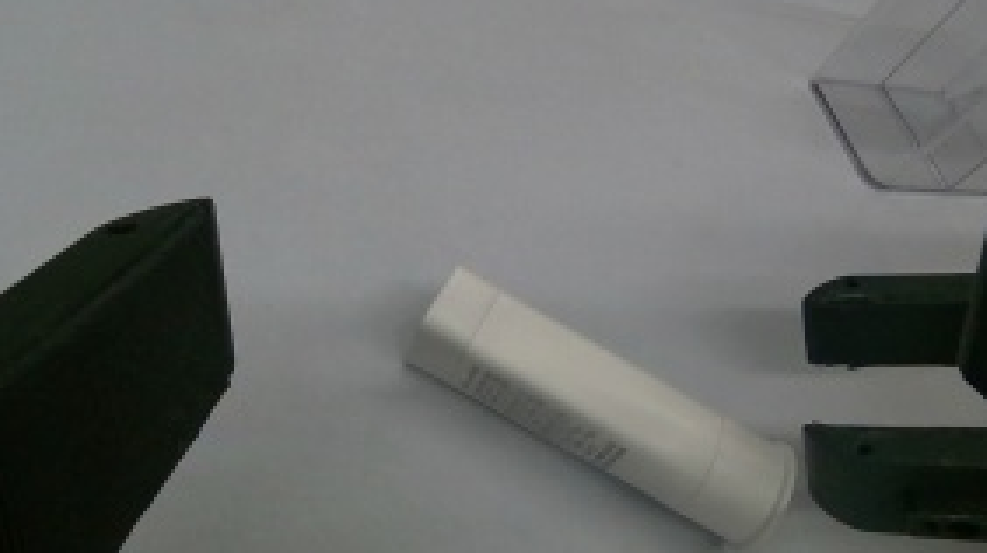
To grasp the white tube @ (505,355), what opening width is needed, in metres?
0.024

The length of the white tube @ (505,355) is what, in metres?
0.088

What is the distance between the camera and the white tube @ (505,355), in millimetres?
167

